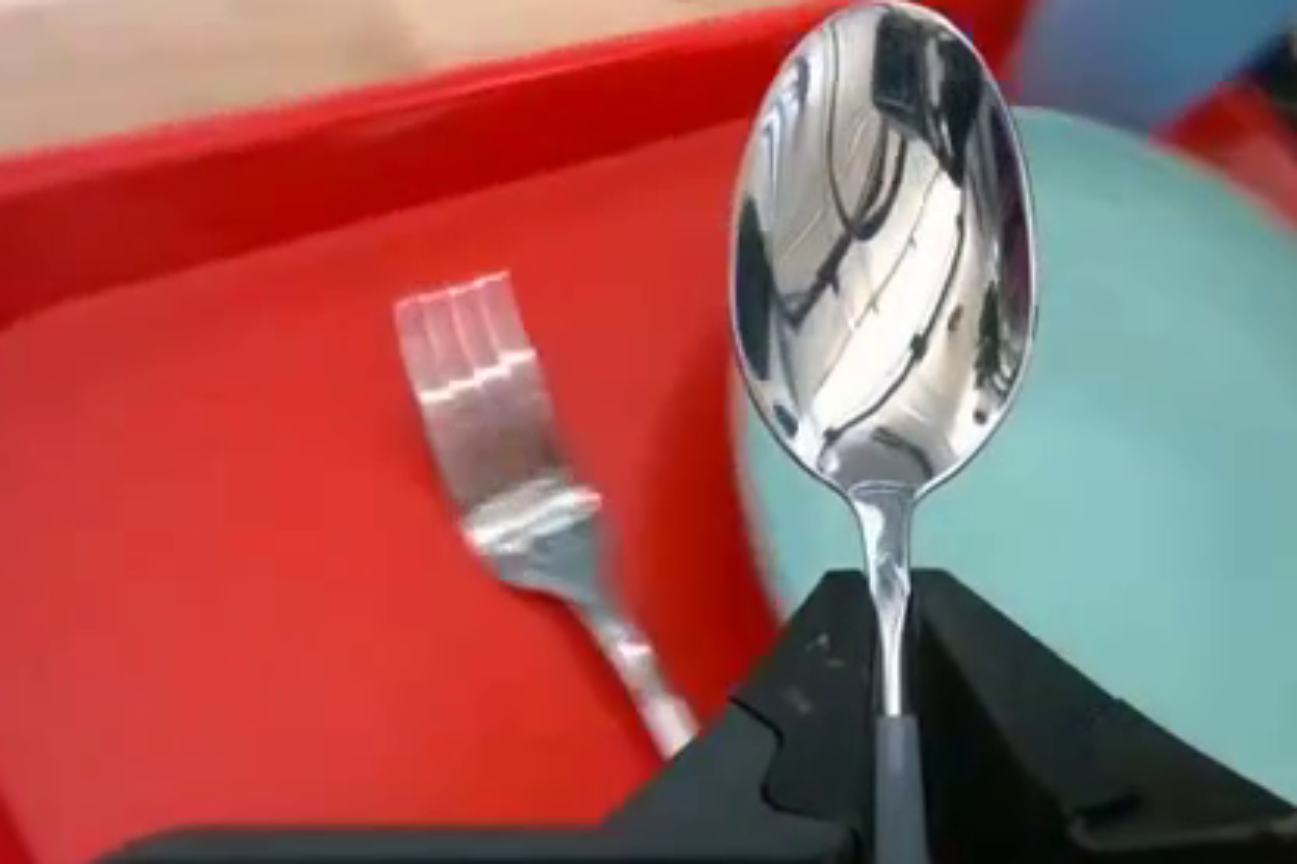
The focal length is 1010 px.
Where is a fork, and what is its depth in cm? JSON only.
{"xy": [500, 441], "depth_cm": 21.9}
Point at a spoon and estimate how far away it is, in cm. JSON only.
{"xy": [883, 226], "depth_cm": 11.5}
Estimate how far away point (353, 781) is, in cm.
18.4
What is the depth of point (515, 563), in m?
0.21
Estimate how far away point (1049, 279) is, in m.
0.31
